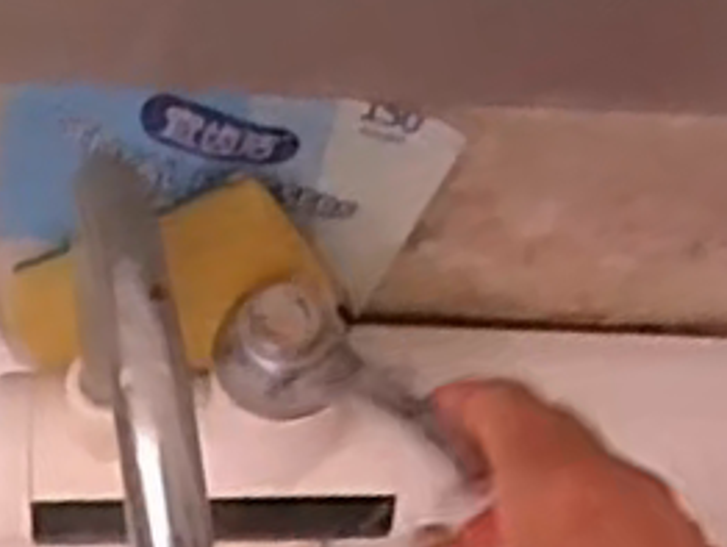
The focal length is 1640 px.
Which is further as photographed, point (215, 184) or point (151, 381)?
point (215, 184)

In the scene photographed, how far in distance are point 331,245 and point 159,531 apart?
213 millimetres

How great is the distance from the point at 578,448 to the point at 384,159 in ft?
0.45

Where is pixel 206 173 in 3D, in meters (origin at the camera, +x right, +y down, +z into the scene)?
(-0.050, -0.032, 0.518)

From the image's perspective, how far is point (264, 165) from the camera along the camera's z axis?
522 mm

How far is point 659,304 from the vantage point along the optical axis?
2.058ft

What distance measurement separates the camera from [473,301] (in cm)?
62.8

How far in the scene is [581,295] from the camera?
0.62 meters

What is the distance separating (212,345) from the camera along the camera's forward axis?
50.7 centimetres

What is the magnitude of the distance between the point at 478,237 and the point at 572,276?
42mm

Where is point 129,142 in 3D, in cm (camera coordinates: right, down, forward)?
(-7.4, -4.1, 51.6)

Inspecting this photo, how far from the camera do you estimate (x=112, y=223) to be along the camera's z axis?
367 millimetres

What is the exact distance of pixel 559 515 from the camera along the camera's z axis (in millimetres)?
404

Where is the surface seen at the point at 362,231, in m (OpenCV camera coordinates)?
(-0.001, -0.014, 0.544)

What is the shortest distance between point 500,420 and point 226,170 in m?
0.13

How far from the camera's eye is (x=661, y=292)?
62.2cm

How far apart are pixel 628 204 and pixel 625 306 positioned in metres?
0.06

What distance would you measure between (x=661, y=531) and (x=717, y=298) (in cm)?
22.9

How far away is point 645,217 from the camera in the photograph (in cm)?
58.6
